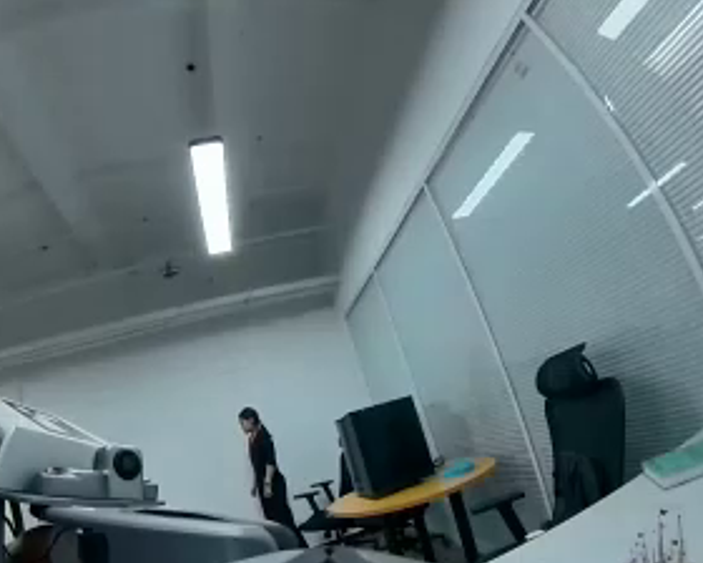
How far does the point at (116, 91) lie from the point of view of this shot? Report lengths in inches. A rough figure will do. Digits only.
96
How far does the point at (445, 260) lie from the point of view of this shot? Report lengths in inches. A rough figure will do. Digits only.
94
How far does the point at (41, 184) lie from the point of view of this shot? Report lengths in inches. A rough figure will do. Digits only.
110
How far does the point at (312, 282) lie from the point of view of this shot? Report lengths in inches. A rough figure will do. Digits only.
164
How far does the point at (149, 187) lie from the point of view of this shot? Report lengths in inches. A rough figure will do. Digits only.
131
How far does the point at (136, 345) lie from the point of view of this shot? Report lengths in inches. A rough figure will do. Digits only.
157
